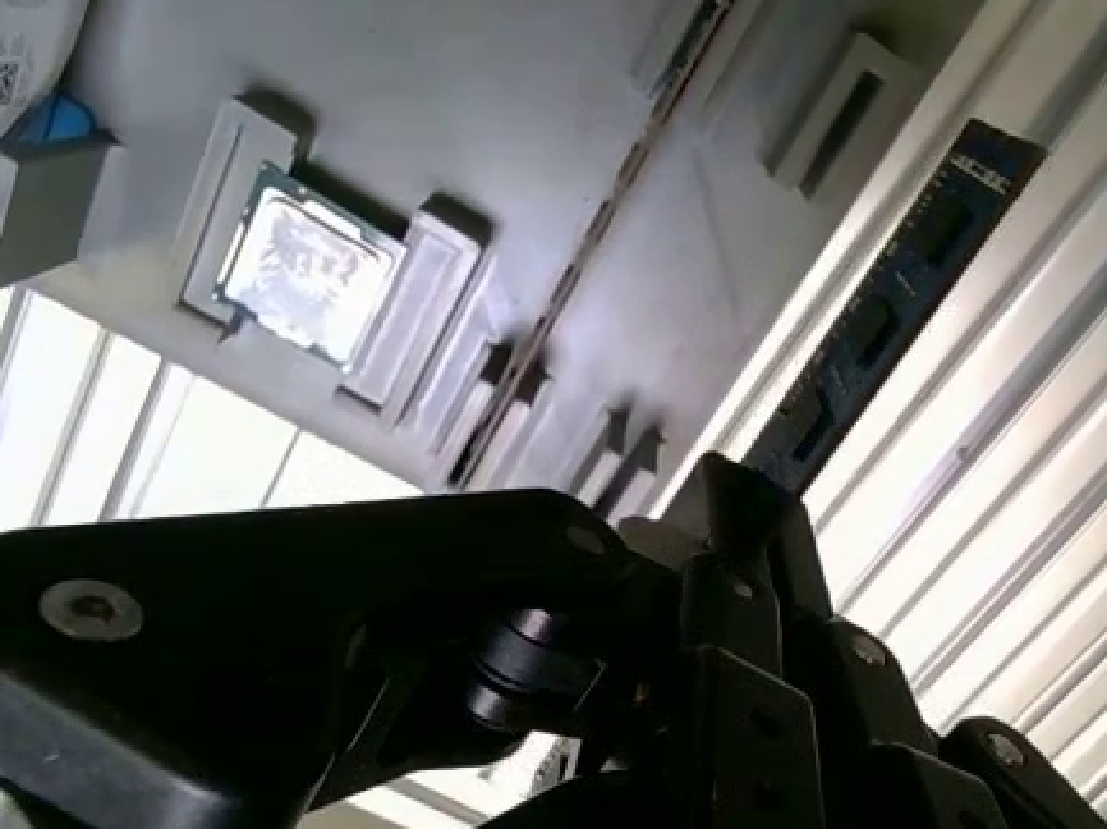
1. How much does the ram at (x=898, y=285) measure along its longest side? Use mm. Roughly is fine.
Around 57 millimeters.
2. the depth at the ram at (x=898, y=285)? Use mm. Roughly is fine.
Around 144 millimeters.
